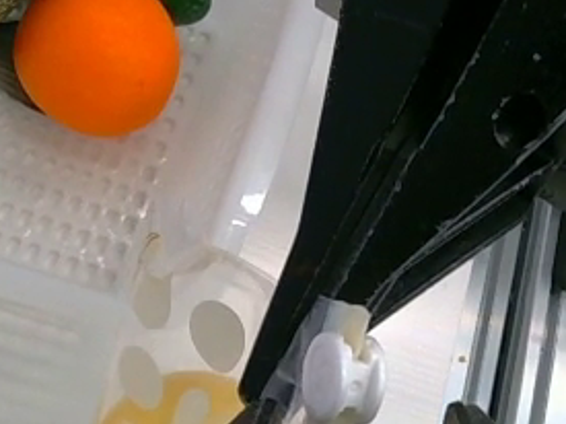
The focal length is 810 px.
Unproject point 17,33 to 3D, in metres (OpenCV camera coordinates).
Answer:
(-0.121, -0.080, 0.400)

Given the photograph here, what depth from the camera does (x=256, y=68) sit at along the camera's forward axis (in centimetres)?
39.0

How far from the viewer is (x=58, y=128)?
43.5cm

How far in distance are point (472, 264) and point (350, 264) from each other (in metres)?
0.345

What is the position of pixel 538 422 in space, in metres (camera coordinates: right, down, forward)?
(0.147, 0.121, 0.440)

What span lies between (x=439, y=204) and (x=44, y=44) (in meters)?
0.292

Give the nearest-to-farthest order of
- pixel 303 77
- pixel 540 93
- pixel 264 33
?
pixel 540 93
pixel 303 77
pixel 264 33

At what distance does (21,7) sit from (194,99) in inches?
3.72

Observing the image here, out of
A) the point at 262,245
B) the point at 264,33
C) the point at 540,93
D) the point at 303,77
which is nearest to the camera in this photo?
the point at 540,93

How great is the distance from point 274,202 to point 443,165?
1.068 ft

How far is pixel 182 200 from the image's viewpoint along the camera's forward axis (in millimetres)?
410

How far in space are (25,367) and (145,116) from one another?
0.133 metres

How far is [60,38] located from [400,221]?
282 mm

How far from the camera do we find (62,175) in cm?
42.8

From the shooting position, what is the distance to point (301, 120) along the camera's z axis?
48.4 centimetres

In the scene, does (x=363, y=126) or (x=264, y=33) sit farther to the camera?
(x=264, y=33)

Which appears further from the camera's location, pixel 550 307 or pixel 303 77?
pixel 550 307

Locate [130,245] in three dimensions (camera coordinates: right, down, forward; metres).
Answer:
(-0.077, 0.018, 0.423)

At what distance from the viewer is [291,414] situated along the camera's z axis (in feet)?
0.482

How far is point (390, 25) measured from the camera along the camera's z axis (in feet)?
0.424

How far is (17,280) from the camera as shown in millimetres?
404

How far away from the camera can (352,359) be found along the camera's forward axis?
5.36 inches
